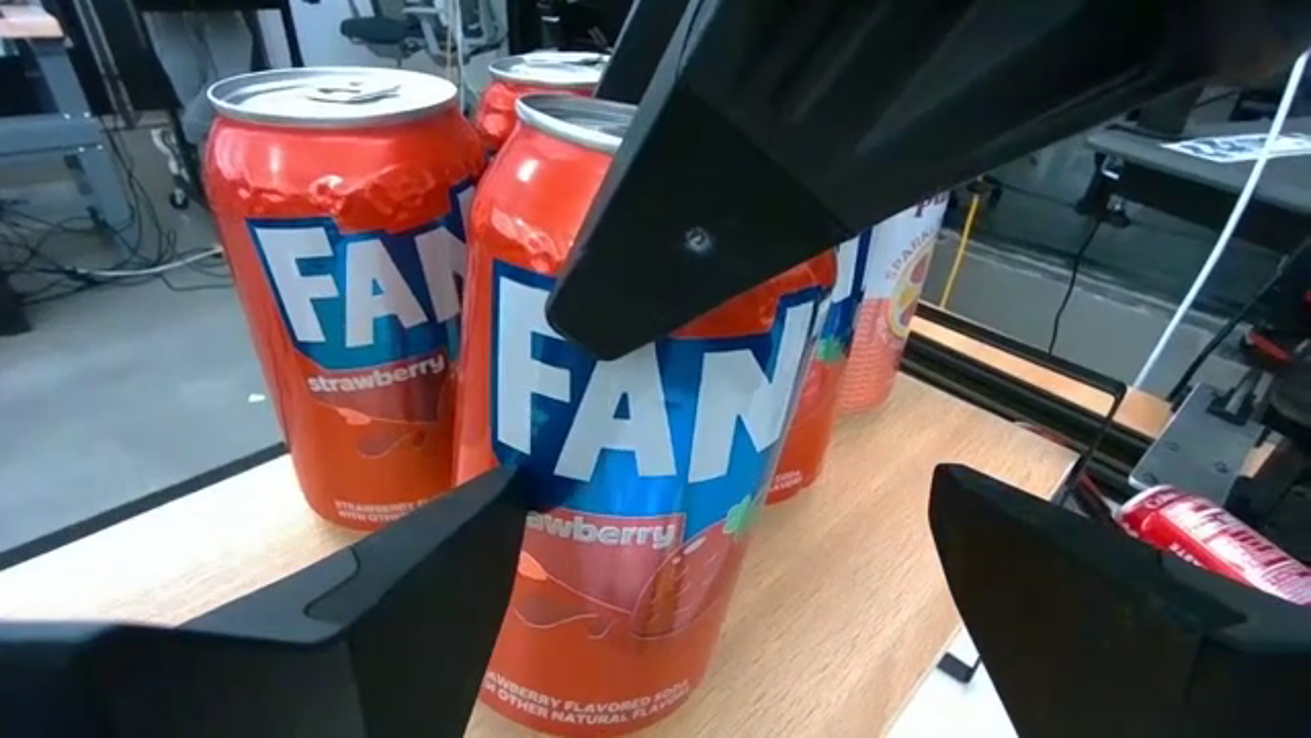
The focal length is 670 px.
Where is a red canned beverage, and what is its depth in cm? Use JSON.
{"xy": [644, 431], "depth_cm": 10.2}
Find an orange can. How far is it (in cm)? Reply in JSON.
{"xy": [904, 242], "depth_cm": 21.6}
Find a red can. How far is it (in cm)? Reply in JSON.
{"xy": [1176, 521], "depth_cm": 35.3}
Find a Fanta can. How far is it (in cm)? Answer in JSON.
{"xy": [808, 437], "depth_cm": 20.3}
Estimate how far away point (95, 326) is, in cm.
198.5
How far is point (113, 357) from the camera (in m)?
1.86
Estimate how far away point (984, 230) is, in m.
2.67
